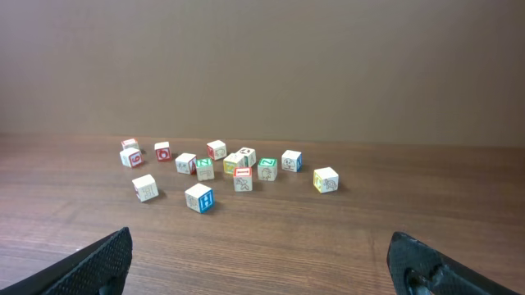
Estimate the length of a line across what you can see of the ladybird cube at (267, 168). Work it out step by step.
Actual span: about 4.0 cm
Opposite edges: (267, 158), (267, 180)
Span in pixels = 180 - 158 = 22 px
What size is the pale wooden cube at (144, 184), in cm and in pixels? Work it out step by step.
Actual span: about 3.9 cm
Opposite edges: (142, 176), (149, 198)
Span in pixels = sqrt((149 - 142)^2 + (198 - 176)^2) = 23 px
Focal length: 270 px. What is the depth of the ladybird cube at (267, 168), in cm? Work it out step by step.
Distance from the camera = focal length * actual span / span in pixels = 270 * 4.0 / 22 = 49.1 cm
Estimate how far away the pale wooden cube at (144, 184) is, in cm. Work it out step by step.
Distance from the camera = focal length * actual span / span in pixels = 270 * 3.9 / 23 = 45.8 cm
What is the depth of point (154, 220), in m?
0.39
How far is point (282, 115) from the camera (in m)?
0.62
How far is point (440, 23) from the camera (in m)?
0.48
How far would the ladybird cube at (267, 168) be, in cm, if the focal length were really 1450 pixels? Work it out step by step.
Distance from the camera = focal length * actual span / span in pixels = 1450 * 4.0 / 22 = 263.6 cm
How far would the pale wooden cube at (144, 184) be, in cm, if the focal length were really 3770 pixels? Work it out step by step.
Distance from the camera = focal length * actual span / span in pixels = 3770 * 3.9 / 23 = 639.3 cm
